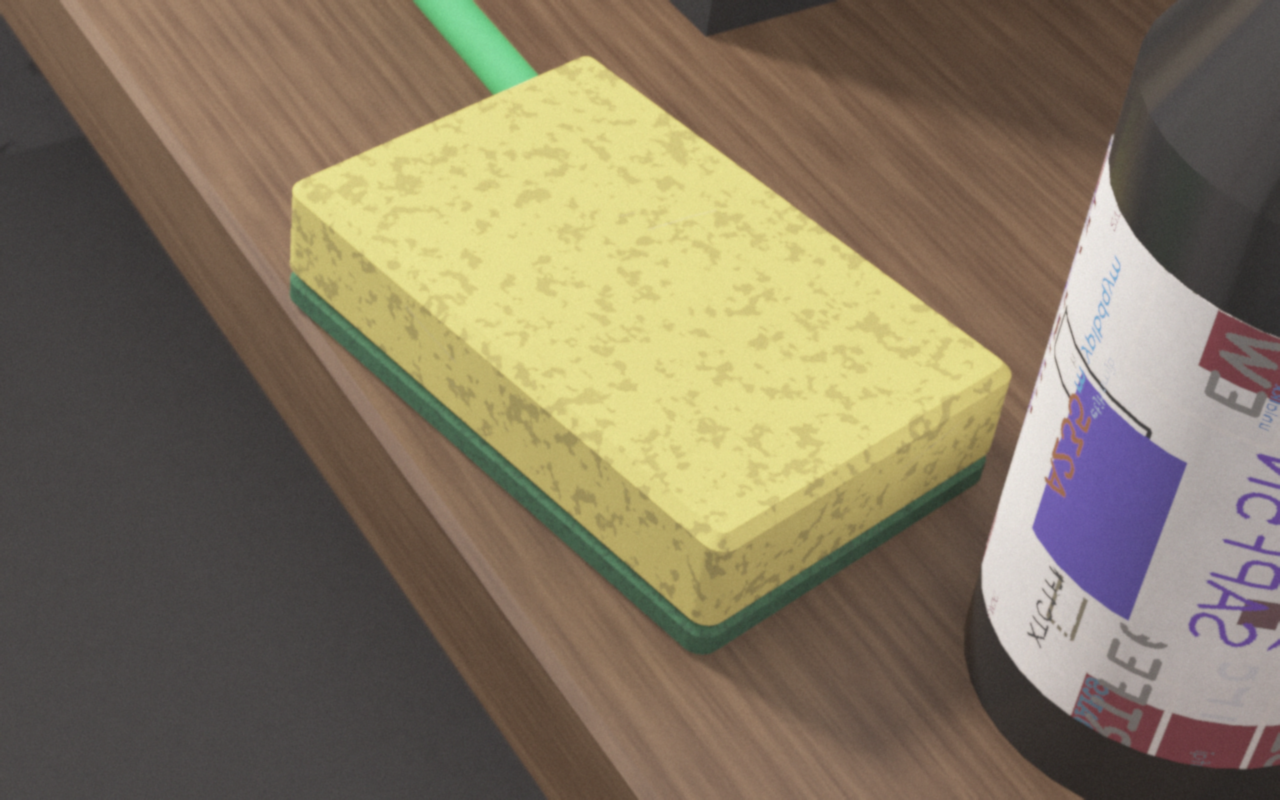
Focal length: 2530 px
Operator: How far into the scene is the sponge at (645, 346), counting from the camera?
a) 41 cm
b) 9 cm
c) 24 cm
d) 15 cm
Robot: a
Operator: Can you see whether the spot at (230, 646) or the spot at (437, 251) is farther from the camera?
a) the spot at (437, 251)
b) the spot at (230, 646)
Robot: b
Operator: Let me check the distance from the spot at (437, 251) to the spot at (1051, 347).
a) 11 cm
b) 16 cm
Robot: a
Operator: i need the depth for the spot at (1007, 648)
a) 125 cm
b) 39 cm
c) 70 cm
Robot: b
